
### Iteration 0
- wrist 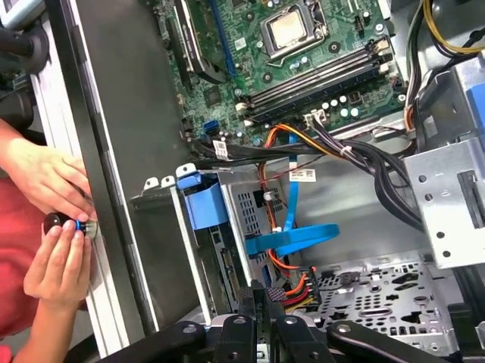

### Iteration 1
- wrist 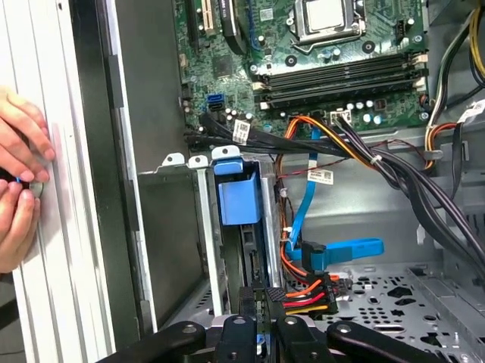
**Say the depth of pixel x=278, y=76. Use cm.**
30.3 centimeters.

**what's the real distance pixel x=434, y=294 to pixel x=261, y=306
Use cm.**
17.8 centimeters.

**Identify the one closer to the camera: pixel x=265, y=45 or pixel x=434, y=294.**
Pixel x=434, y=294.

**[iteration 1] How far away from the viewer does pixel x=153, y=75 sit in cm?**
24.2 centimeters.

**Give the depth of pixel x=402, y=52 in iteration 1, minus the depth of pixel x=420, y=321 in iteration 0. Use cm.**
9.4 centimeters.

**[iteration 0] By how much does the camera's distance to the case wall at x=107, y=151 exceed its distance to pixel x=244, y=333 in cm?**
13.6 centimeters.

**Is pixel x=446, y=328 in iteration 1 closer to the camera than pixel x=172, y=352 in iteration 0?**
No.

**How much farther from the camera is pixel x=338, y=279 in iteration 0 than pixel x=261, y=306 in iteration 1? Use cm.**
17.4 centimeters.

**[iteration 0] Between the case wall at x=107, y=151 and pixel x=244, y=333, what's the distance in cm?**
19.0 centimeters.

